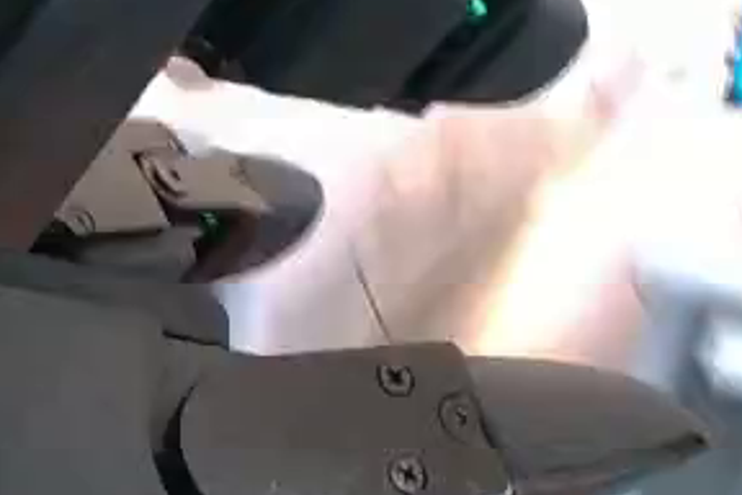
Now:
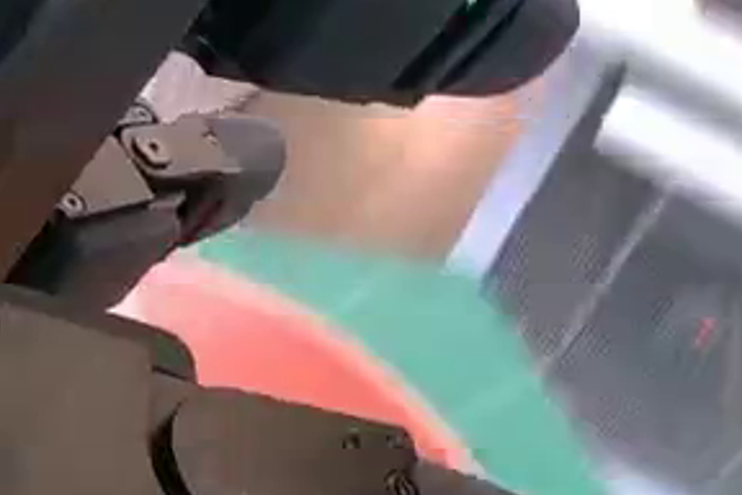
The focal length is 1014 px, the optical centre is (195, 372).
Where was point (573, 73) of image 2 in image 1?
[658, 317]
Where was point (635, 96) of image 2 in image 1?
[724, 331]
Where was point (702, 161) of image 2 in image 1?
out of view
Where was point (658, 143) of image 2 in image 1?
out of view
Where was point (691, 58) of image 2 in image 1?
out of view
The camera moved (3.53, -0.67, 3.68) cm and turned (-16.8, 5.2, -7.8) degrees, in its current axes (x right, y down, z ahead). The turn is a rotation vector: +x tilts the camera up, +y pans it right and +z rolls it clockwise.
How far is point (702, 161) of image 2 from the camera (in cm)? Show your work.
Same point in image 1: out of view, so can't triangulate
Estimated depth: about 88.0 cm
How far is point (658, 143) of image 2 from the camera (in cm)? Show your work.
Same point in image 1: out of view, so can't triangulate
Estimated depth: about 89.7 cm
